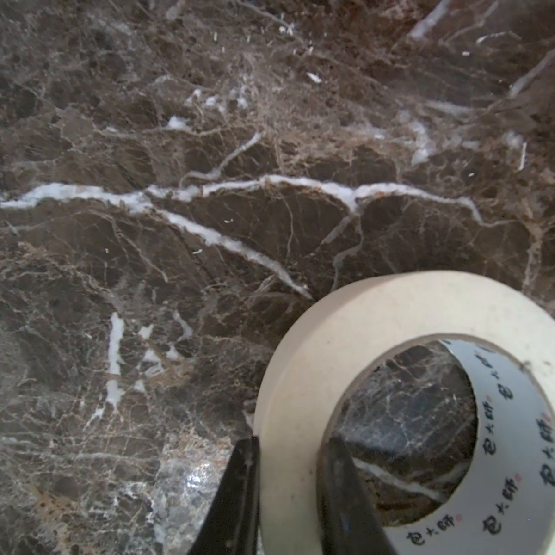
Input: If the camera's near clipping plane were pushed steadily outward, which of the held roll seen at (424, 307) or the marble seen at (88, 287) would get clipped first?
A) the marble B) the held roll
Output: B
Input: If the arm must grab whichever item is horizontally nearer the right edge of the image, which does it take, the marble seen at (88, 287) or the held roll seen at (424, 307)?
A) the marble B) the held roll
Output: B
